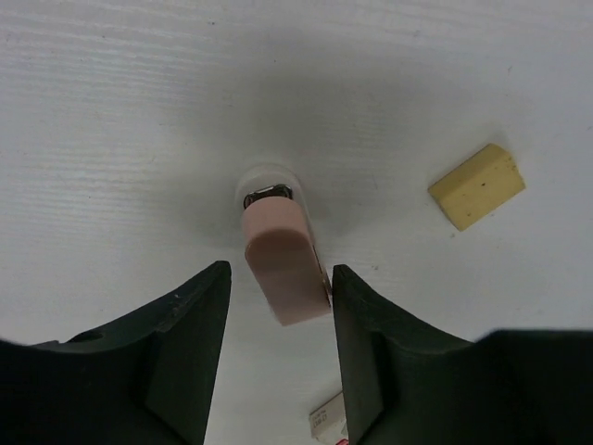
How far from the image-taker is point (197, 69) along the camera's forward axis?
11.9 cm

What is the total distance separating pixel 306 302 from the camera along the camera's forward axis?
0.138 m

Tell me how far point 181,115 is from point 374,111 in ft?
0.231

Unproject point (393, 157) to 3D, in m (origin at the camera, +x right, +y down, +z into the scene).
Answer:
(0.040, -0.029, 0.146)

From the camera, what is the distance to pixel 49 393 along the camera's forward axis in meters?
0.046

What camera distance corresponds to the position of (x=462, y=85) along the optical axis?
5.30 inches

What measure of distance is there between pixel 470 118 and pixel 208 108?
101 millimetres

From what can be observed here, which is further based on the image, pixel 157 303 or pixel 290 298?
pixel 290 298

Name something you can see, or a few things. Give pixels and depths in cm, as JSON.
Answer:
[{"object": "pink eraser", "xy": [284, 277], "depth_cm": 12.7}, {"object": "white table", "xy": [140, 92], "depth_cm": 12.1}, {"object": "yellow eraser", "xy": [477, 185], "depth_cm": 14.5}]

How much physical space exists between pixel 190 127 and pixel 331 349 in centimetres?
14.0

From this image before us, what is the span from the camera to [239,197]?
0.478 ft

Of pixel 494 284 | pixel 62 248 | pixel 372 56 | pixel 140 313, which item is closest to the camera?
pixel 140 313

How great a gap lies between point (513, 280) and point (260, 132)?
15.8 cm

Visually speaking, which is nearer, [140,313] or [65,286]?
[140,313]

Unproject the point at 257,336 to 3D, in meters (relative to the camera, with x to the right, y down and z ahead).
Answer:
(-0.019, 0.057, 0.190)

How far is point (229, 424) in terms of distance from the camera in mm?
229

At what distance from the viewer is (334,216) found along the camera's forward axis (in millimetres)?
157

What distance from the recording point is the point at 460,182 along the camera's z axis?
0.480 feet
